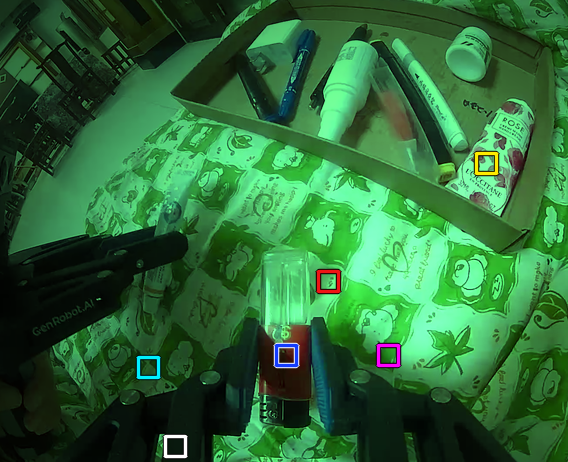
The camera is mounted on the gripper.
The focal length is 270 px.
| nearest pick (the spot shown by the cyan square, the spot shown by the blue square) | spot shown by the blue square |
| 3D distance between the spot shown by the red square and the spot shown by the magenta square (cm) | 5.4 |
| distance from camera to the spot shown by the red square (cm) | 15.0 |
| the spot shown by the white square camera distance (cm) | 4.4 |
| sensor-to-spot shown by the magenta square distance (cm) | 12.1 |
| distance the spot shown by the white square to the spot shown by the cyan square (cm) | 14.5 |
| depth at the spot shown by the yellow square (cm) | 12.4 |
